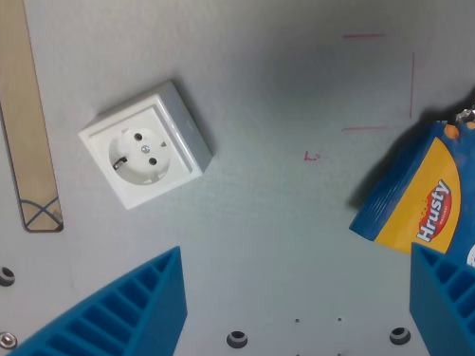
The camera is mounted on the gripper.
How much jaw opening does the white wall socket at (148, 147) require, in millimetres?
~71 millimetres.
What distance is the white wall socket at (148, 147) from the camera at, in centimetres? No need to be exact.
~39 centimetres.
